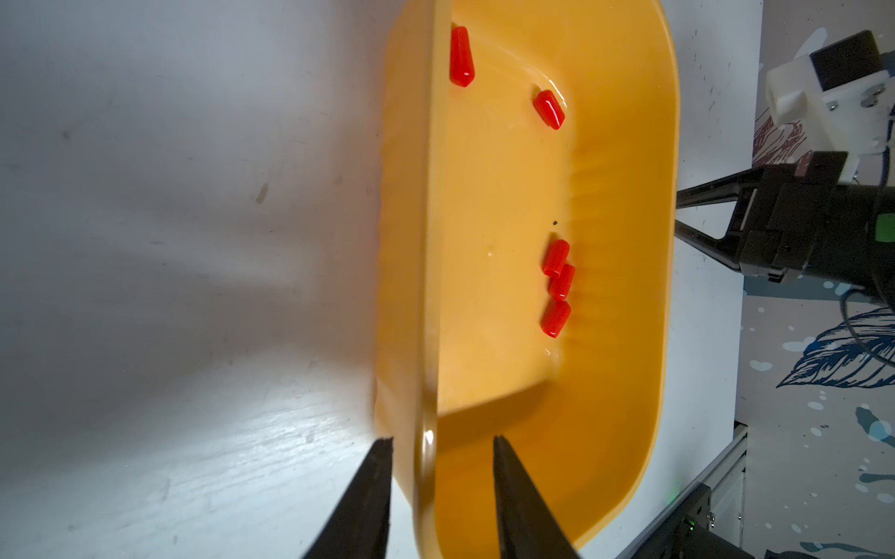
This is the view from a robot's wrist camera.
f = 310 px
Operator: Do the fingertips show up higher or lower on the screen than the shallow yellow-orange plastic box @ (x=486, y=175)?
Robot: lower
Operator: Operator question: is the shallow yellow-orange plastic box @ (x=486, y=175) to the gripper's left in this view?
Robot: nope
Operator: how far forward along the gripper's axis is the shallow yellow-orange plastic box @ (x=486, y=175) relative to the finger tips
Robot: 117mm
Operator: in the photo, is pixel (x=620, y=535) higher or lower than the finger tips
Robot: lower
